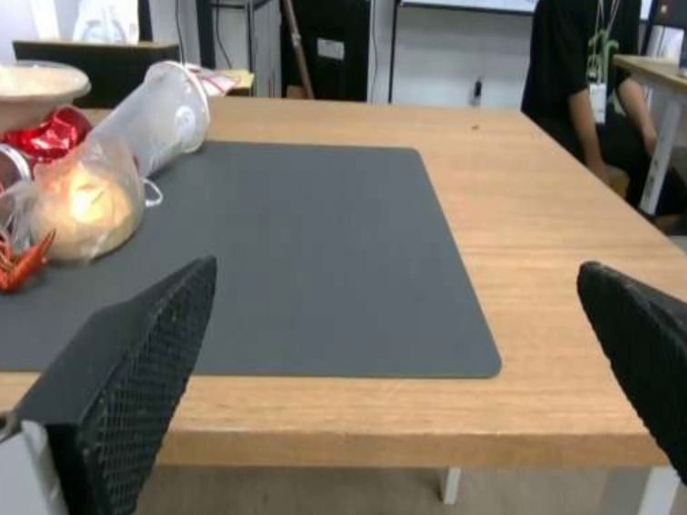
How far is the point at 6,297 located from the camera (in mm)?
328

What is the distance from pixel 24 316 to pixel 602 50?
6.205 feet

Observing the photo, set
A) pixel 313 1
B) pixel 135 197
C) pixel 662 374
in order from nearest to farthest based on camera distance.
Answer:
pixel 662 374, pixel 135 197, pixel 313 1

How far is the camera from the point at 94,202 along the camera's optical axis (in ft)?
1.166

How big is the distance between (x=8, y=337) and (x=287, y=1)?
252.7 cm

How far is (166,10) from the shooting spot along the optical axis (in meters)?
1.285

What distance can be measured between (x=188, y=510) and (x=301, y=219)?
84.0cm

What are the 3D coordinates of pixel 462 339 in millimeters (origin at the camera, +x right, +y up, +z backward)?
(82, -42, -294)

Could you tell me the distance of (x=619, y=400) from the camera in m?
0.253

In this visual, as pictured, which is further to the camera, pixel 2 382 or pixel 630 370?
pixel 2 382

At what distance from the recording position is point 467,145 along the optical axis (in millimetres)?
622

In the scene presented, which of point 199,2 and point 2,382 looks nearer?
point 2,382

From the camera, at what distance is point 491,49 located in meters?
2.745

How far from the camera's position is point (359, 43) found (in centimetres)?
261.9

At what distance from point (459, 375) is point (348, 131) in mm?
453

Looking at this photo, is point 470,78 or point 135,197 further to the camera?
point 470,78

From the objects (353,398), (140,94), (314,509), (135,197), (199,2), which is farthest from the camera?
(199,2)

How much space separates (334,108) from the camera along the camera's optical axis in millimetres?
780

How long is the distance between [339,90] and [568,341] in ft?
8.511

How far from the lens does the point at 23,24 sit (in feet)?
2.437

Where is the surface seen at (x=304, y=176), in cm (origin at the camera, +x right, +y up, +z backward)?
(-4.5, 7.2, -52.4)

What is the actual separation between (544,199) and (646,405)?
42.3cm

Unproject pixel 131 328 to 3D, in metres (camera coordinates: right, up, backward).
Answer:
(-0.040, -0.010, -0.084)
